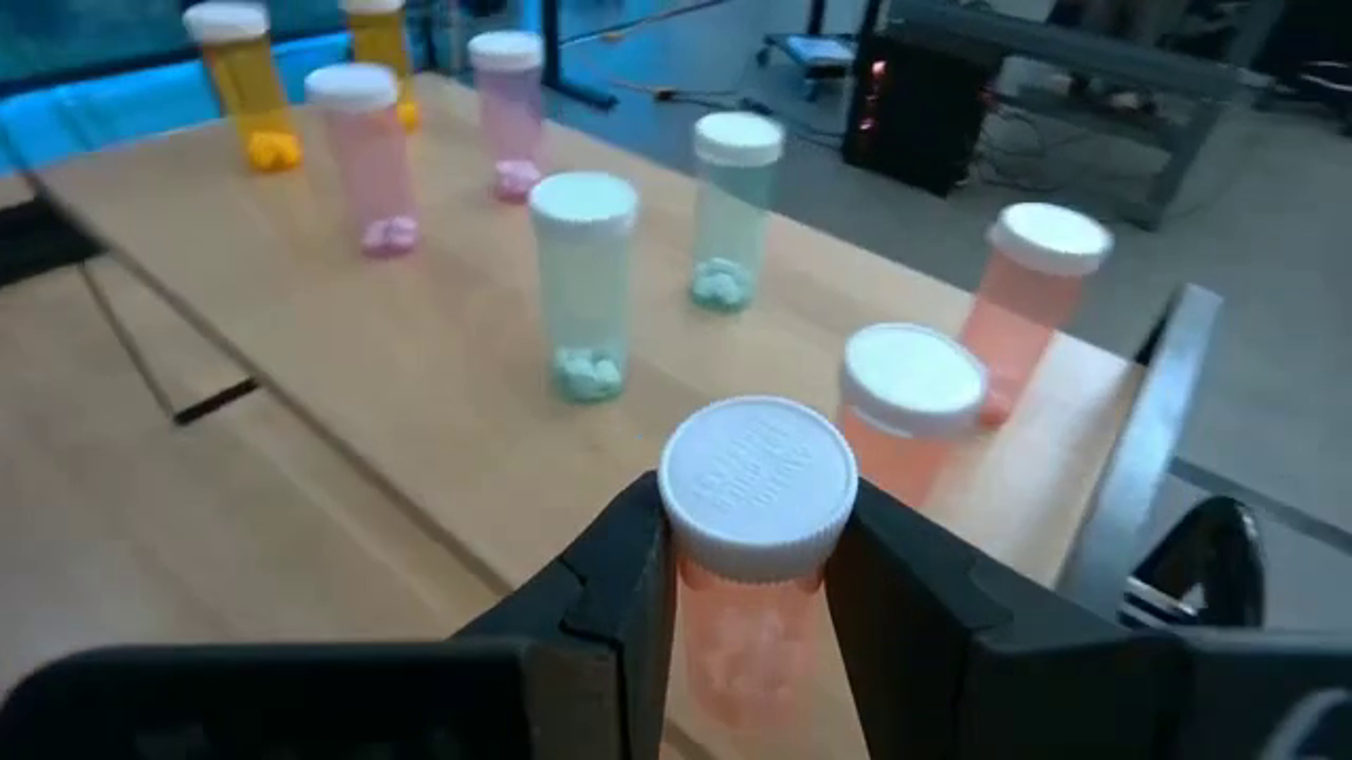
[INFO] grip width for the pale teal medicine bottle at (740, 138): 0.02 m.
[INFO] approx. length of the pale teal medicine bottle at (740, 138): 0.07 m.
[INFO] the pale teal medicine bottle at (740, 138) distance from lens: 0.21 m.
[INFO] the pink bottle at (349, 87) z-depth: 0.22 m.
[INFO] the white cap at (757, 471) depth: 0.09 m.
